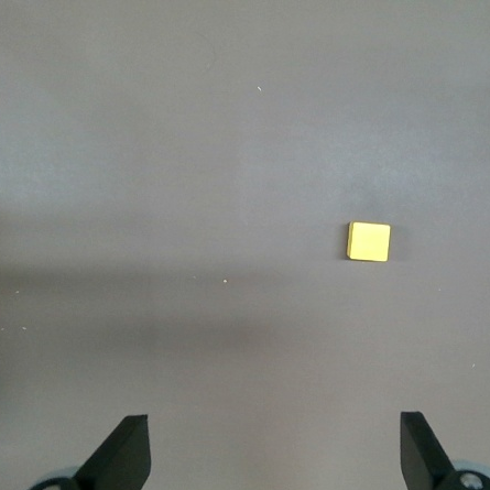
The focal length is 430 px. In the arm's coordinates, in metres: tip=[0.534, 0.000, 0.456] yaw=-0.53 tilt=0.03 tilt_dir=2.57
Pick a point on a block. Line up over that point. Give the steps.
Block: pixel (369, 241)
Spot straight below the gripper: (301, 270)
Gap right in the image ≈ 0.092 m
Gap up in the image ≈ 0.045 m
Image right, in the arm's axes = (cos(yaw), sin(yaw)) = (cos(-0.53), sin(-0.53)) = (0.863, -0.506)
Image up, in the arm's axes = (-sin(yaw), cos(yaw)) = (0.506, 0.863)
Move = gap right · image right + gap up · image up = 0.092 · (0.863, -0.506) + 0.045 · (0.506, 0.863) = (0.102, -0.008) m
Target = tip + move = (0.534, 0.000) + (0.102, -0.008) = (0.636, -0.008) m
Length of the move = √(0.102² + (-0.008)²) = 0.102 m
Lined up before the move (within 0.02 m)? 0.102 ≥ 0.02, so no
